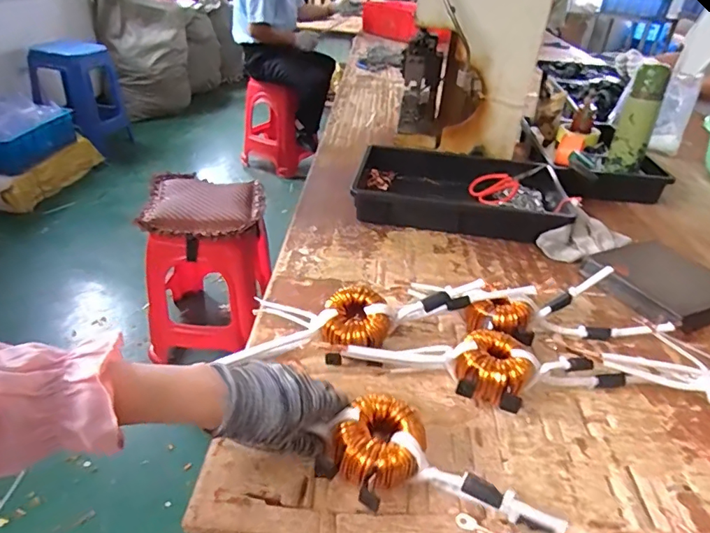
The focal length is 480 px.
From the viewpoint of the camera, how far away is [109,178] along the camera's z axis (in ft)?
7.810

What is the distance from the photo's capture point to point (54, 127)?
2.242 m

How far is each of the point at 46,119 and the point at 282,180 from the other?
109.0cm

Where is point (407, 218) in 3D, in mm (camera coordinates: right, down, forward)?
(87, -80, 811)

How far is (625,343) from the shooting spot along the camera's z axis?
0.605 m

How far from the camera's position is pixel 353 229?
2.641ft

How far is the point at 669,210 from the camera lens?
0.934 metres

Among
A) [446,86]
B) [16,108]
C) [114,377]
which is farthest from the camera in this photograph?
[16,108]

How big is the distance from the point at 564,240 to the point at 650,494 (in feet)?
1.372

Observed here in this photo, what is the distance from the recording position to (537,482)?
443 millimetres

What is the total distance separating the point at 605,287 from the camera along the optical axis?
70.2 cm

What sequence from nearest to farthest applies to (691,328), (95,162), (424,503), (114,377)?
(114,377)
(424,503)
(691,328)
(95,162)

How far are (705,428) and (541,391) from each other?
0.549 ft

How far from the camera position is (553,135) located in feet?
3.855

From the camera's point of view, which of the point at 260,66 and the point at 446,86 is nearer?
the point at 446,86

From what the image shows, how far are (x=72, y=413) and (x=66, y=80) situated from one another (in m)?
2.461

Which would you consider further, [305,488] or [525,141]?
[525,141]

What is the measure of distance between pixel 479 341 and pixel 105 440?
14.72 inches

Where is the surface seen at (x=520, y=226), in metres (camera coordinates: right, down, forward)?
(0.272, -0.065, 0.794)

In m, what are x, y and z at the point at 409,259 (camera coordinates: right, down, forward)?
(0.083, -0.011, 0.744)

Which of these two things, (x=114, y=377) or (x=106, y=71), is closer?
(x=114, y=377)

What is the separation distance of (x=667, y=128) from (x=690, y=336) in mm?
824

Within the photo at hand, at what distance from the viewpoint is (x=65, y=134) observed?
2.300m
